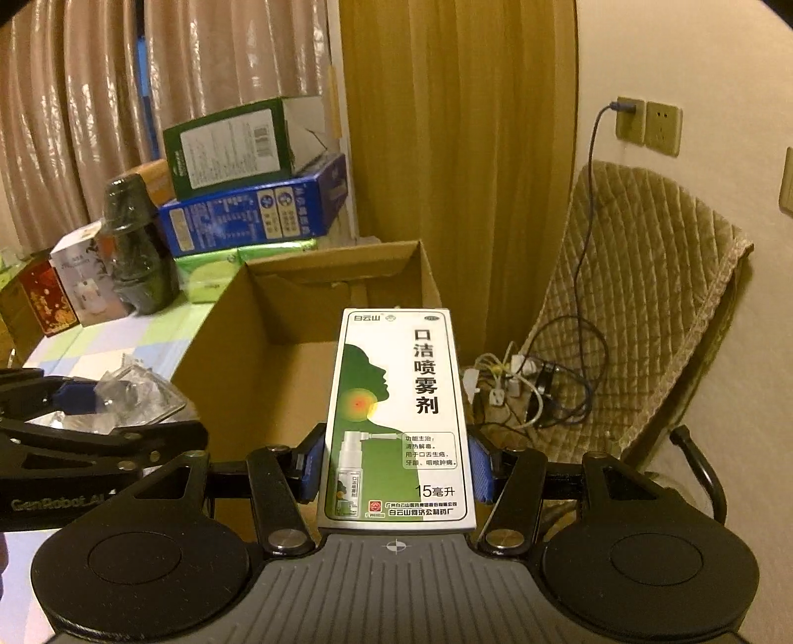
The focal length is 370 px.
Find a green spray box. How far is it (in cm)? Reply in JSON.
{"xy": [395, 466], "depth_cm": 11.5}
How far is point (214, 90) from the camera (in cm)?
107.3
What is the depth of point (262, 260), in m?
0.40
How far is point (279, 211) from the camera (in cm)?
48.1
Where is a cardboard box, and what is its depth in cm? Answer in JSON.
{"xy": [262, 141], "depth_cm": 42.5}
